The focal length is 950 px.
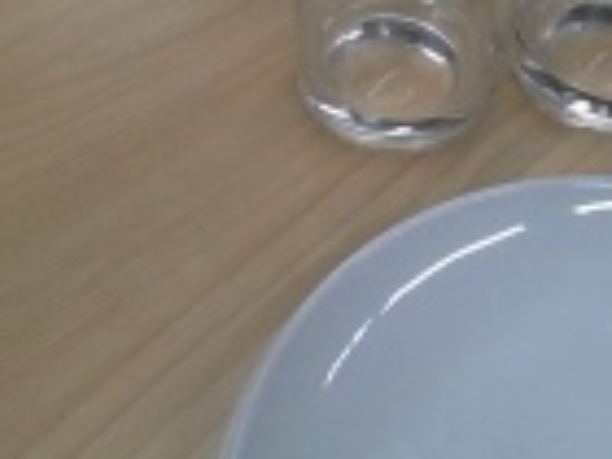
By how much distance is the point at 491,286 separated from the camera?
0.852 feet

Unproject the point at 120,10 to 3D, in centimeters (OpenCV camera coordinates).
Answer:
(-6.7, -7.9, 33.7)

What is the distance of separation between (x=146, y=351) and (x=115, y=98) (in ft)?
0.310

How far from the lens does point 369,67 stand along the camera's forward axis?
27.2cm

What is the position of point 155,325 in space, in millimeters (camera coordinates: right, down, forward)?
(-42, 27, 266)

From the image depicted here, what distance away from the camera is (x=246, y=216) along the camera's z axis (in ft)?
0.945

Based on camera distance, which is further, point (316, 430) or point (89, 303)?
point (89, 303)

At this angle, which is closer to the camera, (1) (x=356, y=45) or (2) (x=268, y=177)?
(1) (x=356, y=45)

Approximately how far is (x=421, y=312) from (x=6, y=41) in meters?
0.177

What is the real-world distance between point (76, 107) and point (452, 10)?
0.428ft

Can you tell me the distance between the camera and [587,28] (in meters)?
0.278

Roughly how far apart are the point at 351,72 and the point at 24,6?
13.4 cm

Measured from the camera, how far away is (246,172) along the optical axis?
0.297m

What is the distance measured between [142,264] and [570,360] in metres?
0.122

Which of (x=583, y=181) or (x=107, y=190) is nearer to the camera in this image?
(x=583, y=181)

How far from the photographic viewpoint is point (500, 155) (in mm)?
304

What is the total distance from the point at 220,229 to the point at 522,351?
94 millimetres

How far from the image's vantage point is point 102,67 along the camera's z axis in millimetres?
321

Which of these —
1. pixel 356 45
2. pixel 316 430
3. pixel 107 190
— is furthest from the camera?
pixel 107 190

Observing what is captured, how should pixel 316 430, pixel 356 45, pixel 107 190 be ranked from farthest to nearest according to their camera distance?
pixel 107 190 > pixel 356 45 > pixel 316 430

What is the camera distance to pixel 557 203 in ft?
0.874

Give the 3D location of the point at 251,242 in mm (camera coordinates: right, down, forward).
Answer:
(-17, 4, 283)

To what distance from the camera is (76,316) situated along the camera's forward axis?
26.7cm
